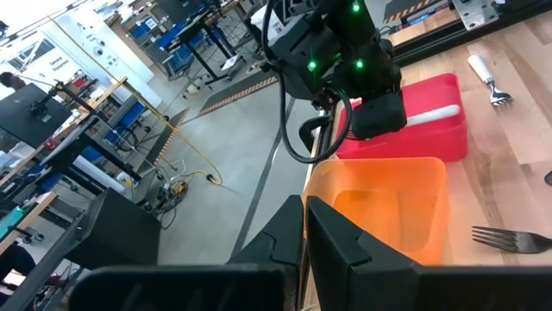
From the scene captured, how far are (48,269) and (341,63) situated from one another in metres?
2.484

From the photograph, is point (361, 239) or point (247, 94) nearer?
point (361, 239)

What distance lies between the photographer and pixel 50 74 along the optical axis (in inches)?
168.08

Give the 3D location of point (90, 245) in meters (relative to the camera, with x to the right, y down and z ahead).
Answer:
(-1.224, 0.569, 1.797)

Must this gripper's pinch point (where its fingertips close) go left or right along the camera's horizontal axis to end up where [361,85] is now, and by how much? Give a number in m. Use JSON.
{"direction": "right", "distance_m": 0.092}

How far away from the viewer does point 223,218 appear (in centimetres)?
211.4

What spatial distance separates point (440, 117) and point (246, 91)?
351.4 centimetres

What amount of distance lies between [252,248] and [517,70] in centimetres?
54.9

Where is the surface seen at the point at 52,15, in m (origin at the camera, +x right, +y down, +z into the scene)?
(-3.549, -2.226, 4.339)

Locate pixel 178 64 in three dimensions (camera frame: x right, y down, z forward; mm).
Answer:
(-1855, -1745, 5189)

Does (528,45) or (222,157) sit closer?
(528,45)

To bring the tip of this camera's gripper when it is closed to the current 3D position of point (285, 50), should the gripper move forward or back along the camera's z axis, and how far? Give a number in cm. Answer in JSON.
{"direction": "forward", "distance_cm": 17.2}

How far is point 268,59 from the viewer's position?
0.999 ft

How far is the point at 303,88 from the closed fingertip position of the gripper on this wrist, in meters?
0.216

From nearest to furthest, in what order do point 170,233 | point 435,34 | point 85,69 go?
point 435,34, point 170,233, point 85,69

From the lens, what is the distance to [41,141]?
235.2cm

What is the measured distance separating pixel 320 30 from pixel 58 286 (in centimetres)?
297.5

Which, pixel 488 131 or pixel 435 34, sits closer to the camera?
pixel 488 131

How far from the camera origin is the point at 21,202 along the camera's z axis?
2.214 m

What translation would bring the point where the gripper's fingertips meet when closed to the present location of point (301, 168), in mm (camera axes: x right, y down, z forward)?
(153, 51, 1877)

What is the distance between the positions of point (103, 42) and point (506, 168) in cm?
597.9

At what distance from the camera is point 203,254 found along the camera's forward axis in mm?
1947

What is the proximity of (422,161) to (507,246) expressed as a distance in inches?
4.71

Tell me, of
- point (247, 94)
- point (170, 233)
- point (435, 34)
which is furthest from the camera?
point (247, 94)

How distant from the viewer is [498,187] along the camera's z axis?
331mm

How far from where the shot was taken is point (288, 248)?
6.5cm

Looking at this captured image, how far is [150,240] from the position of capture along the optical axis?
89.36 inches
